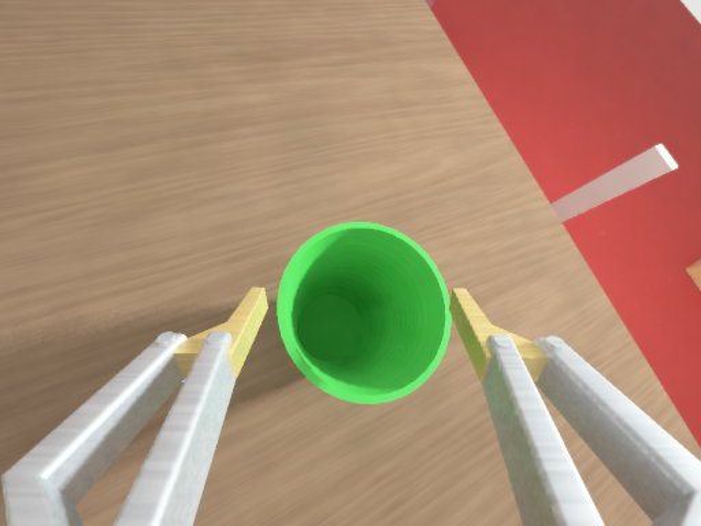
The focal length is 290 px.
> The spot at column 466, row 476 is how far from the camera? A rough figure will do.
22 centimetres
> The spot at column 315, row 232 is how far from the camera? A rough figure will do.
25 centimetres
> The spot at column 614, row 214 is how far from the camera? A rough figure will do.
159 centimetres
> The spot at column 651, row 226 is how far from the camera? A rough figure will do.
163 centimetres
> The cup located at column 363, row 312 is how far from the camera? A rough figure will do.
22 centimetres
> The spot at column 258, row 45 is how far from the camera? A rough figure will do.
30 centimetres
